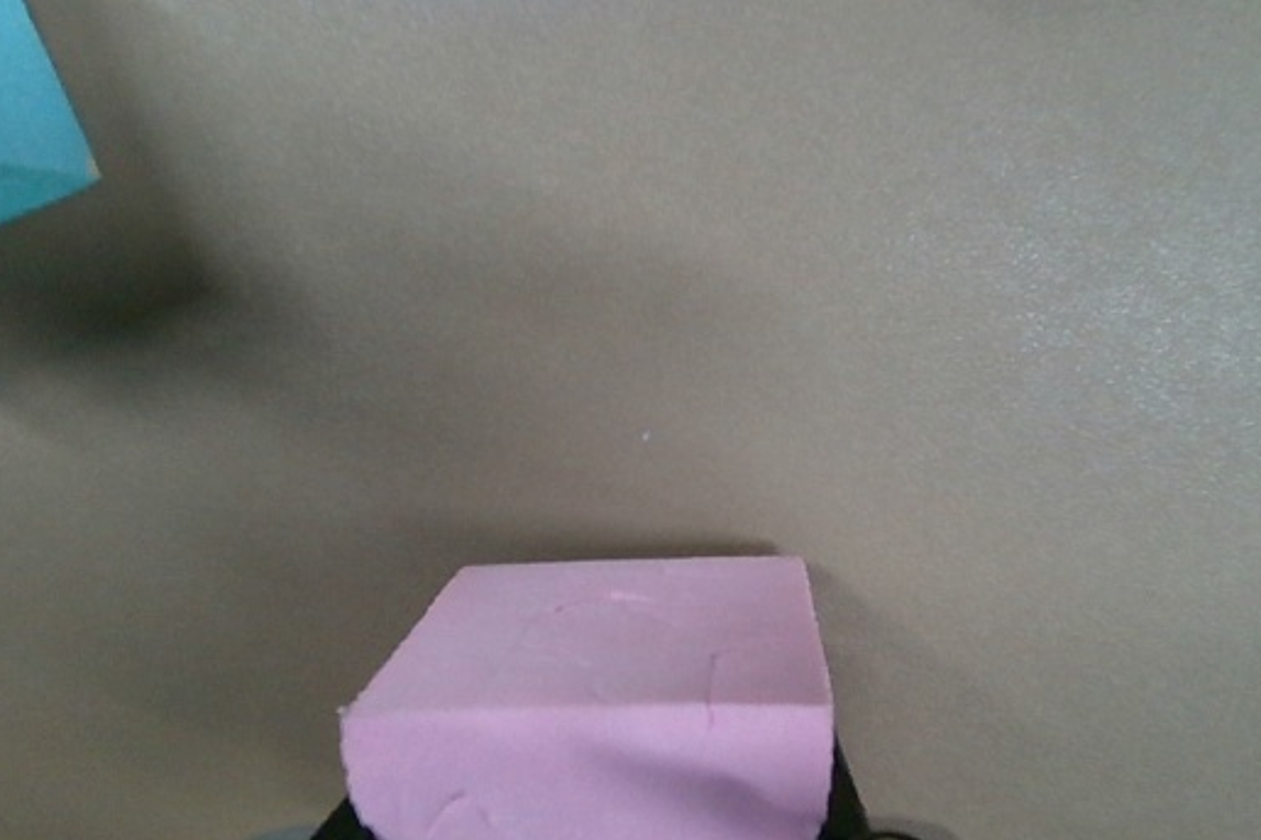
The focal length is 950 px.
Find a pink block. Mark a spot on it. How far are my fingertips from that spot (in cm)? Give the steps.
Where the fingertips would meet: pixel (615, 758), depth ~ 16.4 cm
Pink block: pixel (587, 750), depth ~ 11.6 cm
Ahead = object depth - fingertip depth = 11.6 - 16.4 = -4.8 cm
Right of the fingertips ~ 0.0 cm
Down from the fingertips ~ -1.8 cm
Total distance = sqrt(ahead**2 + right**2 + down**2) = sqrt((-4.8)**2 + 0.0**2 + (-1.8)**2) = 5.1 cm
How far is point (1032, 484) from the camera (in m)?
0.176
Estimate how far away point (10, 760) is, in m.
0.197
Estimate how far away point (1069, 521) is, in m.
0.177
